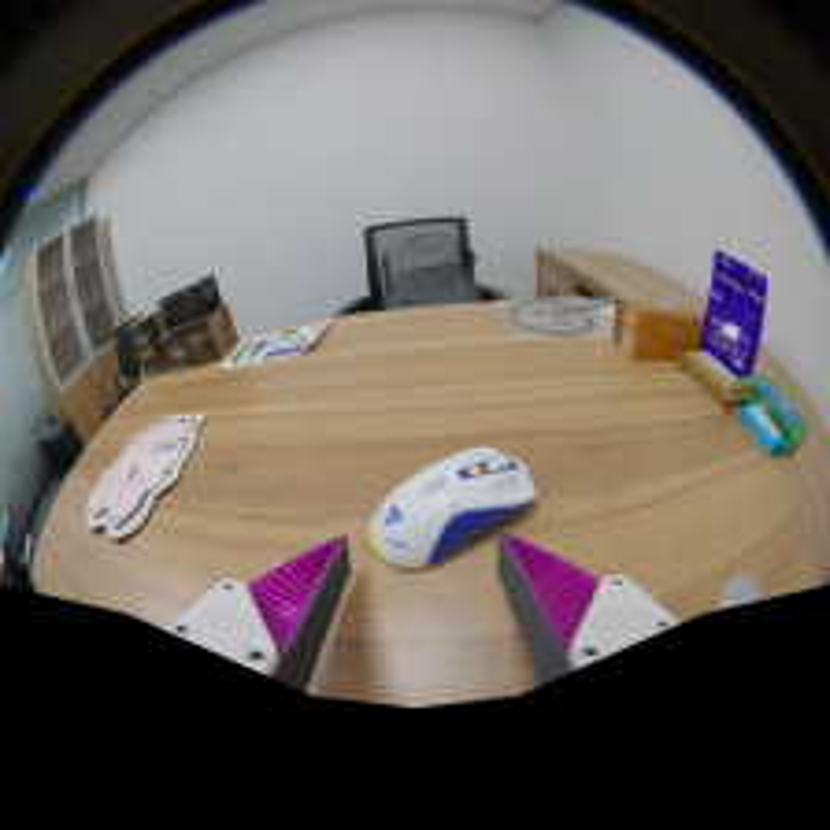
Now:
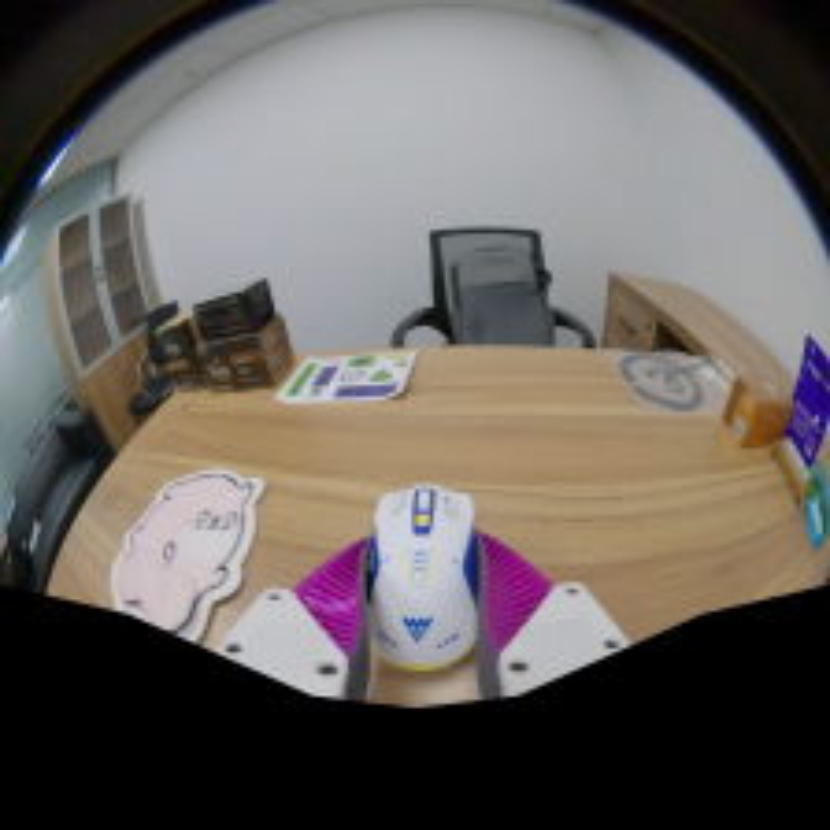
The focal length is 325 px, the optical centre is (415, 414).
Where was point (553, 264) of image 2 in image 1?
[487, 249]
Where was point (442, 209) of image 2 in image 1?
[379, 207]
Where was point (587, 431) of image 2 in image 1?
[456, 354]
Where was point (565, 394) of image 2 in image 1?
[445, 333]
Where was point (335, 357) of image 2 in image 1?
[268, 333]
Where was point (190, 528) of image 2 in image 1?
[149, 455]
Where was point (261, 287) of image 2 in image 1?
[209, 281]
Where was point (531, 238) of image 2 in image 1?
[458, 224]
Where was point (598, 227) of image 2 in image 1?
[529, 209]
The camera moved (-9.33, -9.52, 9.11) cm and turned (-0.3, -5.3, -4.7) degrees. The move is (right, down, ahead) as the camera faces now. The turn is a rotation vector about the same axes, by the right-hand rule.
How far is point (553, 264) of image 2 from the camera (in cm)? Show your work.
Same point in image 1: (487, 249)
Lens distortion: too large to triangulate
Depth by eye ≈ 133.8 cm
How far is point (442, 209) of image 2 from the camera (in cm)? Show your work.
Same point in image 1: (379, 207)
Lens distortion: too large to triangulate
Depth by eye ≈ 129.0 cm
